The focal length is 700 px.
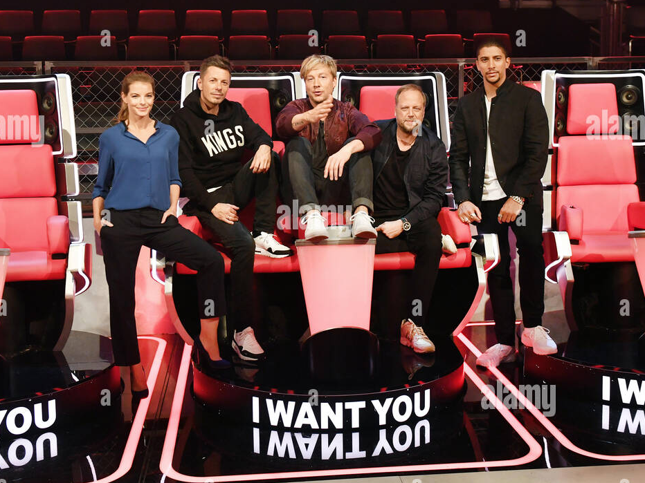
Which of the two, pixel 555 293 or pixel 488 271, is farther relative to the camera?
pixel 555 293

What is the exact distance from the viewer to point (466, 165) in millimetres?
3253

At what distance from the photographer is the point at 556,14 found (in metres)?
8.75

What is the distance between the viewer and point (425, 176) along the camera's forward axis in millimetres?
3074

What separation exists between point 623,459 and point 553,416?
16.1 inches

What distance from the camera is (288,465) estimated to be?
2236 millimetres

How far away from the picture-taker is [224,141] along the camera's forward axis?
3052 mm

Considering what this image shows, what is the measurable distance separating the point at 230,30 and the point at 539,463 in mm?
6894

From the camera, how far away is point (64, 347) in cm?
323

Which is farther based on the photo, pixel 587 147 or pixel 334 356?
pixel 587 147

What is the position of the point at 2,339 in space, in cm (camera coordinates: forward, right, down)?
(334, -154, 47)

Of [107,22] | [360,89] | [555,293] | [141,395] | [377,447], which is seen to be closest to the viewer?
[377,447]

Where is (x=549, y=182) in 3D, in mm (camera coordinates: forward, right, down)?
(3718, 1202, -314)

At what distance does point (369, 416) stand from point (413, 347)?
55 centimetres

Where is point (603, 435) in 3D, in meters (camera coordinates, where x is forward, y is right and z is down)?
(2.45, 0.98, 0.68)

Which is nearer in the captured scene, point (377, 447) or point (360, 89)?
point (377, 447)

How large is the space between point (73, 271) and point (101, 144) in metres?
0.58

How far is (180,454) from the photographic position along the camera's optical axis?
2335mm

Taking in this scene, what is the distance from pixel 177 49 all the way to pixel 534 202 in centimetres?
525

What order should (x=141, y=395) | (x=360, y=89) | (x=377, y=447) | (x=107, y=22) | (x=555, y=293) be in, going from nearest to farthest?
(x=377, y=447) → (x=141, y=395) → (x=360, y=89) → (x=555, y=293) → (x=107, y=22)

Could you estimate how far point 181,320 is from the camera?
308cm

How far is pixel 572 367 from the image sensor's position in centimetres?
281

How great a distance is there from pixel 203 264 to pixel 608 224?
7.24 ft
